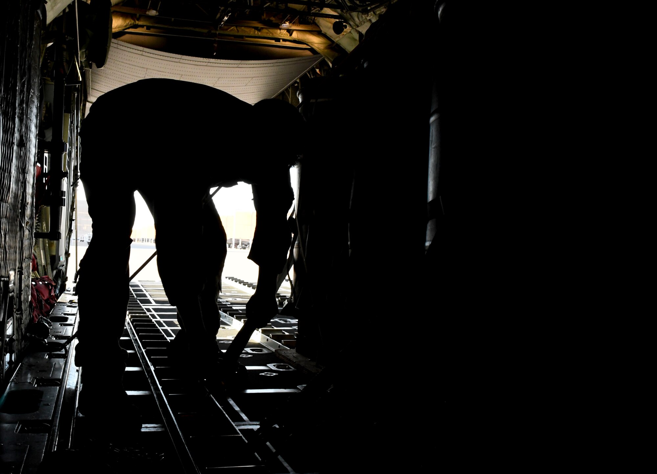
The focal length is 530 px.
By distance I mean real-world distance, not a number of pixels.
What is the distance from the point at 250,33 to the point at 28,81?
21.4ft

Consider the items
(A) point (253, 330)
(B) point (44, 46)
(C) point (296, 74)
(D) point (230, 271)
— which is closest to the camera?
(A) point (253, 330)

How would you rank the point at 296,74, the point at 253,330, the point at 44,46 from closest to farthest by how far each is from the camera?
the point at 253,330
the point at 44,46
the point at 296,74

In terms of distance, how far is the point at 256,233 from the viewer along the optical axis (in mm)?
2441

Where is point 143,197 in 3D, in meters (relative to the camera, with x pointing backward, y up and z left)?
(-2.37, 0.18, 0.83)

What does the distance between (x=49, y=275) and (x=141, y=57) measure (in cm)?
366

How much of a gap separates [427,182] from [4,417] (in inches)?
82.5

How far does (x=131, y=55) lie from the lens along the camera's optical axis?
8289 millimetres

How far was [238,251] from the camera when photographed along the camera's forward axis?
4281cm

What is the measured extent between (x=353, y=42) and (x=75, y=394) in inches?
296

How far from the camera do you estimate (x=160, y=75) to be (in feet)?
30.2

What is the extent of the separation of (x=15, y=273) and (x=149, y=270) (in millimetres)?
13257

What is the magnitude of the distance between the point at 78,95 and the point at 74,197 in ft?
5.43

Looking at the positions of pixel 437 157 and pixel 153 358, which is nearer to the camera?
pixel 437 157

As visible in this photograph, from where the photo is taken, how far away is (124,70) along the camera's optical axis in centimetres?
881

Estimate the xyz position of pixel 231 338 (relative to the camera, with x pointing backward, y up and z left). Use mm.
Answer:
(-4699, -905, 871)

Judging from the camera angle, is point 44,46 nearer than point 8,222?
No

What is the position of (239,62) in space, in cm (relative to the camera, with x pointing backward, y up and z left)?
(-884, 294, 150)

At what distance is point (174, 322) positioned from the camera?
5.30 metres

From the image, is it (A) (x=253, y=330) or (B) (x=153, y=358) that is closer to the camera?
(A) (x=253, y=330)

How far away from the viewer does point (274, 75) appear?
9.66 meters

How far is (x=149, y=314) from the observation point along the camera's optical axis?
5805 millimetres

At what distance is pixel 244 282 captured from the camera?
1087 cm
